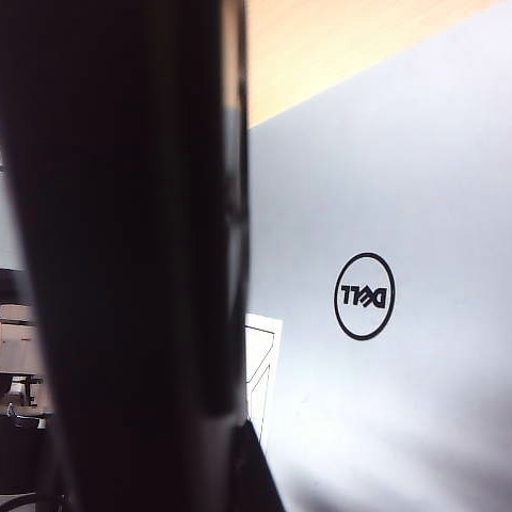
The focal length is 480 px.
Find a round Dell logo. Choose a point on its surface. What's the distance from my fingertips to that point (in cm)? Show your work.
Where the fingertips would meet: pixel (219, 443), depth ≈ 9.6 cm
Round Dell logo: pixel (364, 287), depth ≈ 22.0 cm
Forward = object depth - fingertip depth = 22.0 - 9.6 = 12.4 cm
Right of the fingertips ≈ 5.4 cm
Down from the fingertips ≈ -2.2 cm
Total distance = sqrt(forward^2 + right^2 + down^2) = sqrt(12.4^2 + 5.4^2 + (-2.2)^2) = 13.7 cm
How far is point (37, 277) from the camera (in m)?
0.05
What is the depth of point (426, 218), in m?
0.20
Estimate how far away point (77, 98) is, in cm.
4.7
